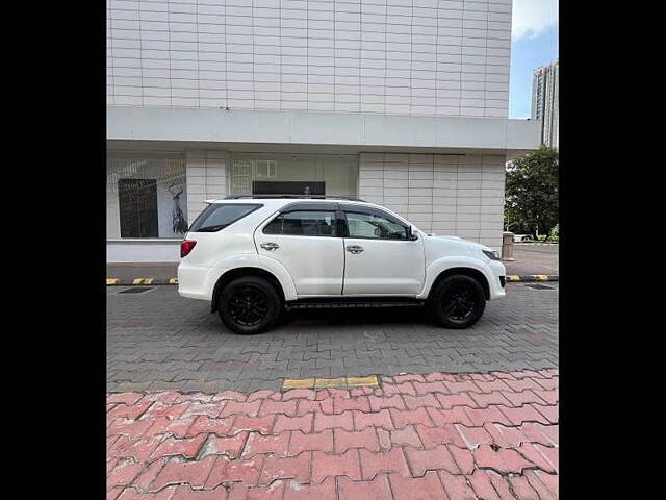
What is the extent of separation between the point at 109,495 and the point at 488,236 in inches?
458

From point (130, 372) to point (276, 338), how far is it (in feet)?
5.59

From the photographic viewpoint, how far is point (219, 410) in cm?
269

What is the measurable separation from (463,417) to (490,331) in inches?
99.2

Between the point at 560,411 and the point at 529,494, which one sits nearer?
the point at 560,411

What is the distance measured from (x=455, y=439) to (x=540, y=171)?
27333 mm

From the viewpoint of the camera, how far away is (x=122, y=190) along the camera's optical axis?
1112 cm

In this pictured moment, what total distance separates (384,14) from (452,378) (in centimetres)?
1130

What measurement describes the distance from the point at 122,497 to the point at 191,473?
0.36 meters

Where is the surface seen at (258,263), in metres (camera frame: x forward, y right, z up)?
(4.55, -1.03, -0.18)

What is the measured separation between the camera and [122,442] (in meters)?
2.31

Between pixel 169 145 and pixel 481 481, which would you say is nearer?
pixel 481 481

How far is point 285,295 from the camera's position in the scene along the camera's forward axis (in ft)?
15.2

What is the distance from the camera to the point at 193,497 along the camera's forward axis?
184cm

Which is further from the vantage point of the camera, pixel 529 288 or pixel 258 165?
pixel 258 165

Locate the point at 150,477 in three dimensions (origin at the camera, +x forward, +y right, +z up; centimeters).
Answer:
(199, -111, -138)

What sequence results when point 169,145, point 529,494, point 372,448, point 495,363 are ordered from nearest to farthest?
point 529,494 < point 372,448 < point 495,363 < point 169,145

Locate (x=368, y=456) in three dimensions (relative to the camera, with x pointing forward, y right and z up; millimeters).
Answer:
(2143, 235, -1352)

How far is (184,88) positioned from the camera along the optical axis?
10375mm

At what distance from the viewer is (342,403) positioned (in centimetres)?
278

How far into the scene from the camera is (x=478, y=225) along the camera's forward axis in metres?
11.2

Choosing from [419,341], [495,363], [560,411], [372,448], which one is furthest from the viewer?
[419,341]

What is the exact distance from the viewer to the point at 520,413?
2.64 m
